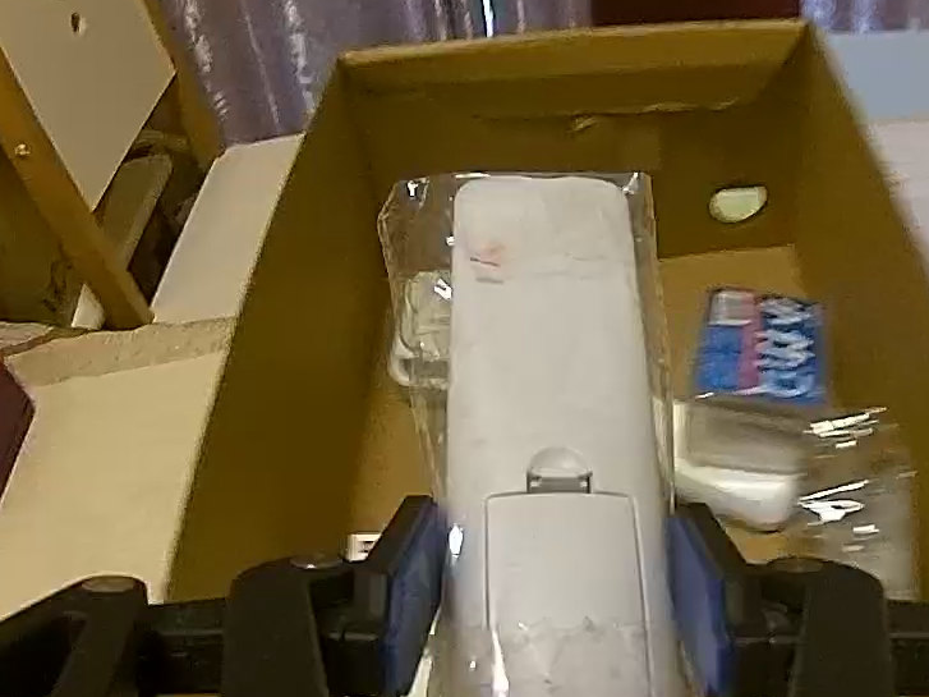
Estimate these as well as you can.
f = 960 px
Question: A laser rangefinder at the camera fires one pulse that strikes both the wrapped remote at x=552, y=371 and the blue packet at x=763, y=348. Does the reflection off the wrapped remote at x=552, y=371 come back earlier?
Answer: yes

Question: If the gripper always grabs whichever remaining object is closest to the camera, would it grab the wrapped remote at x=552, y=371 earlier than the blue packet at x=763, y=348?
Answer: yes

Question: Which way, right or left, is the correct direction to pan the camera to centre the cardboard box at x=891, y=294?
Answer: right

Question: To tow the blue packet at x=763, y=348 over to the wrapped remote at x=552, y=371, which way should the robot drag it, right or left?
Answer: left

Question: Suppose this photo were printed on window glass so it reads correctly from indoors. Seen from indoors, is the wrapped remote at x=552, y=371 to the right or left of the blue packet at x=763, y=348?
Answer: left

